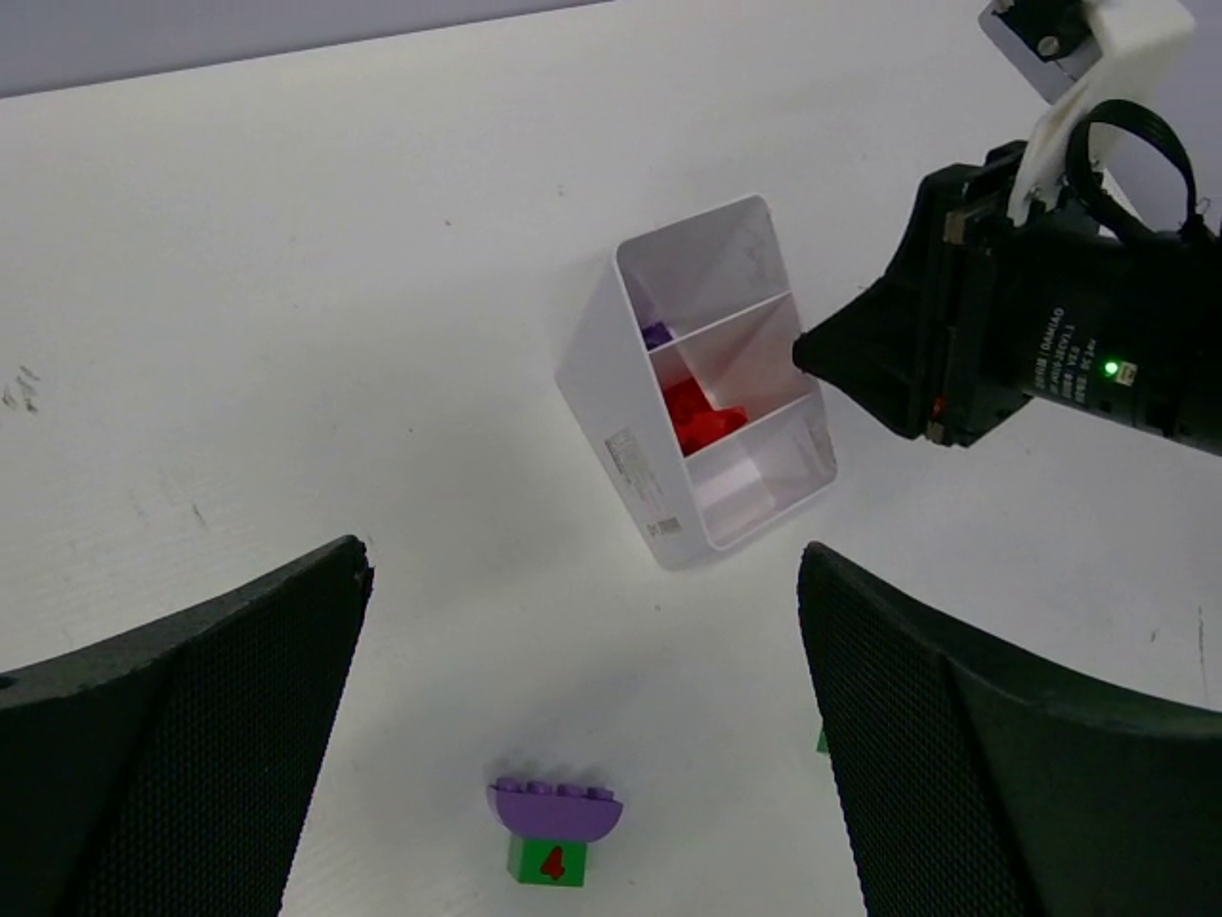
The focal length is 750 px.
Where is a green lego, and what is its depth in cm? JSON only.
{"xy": [537, 860], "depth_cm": 34.6}
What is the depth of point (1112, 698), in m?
0.074
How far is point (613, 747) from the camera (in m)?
0.401
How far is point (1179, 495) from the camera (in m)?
0.583
